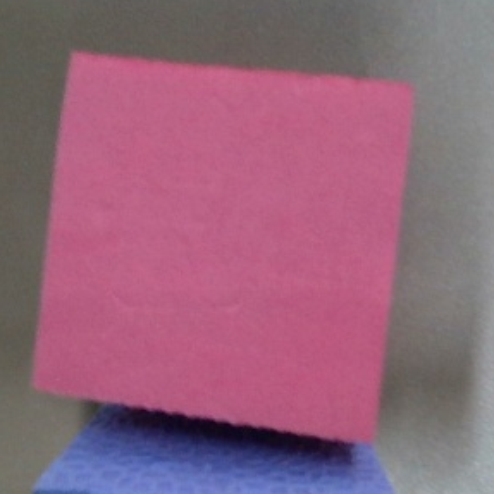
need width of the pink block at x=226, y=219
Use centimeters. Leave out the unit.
5.7
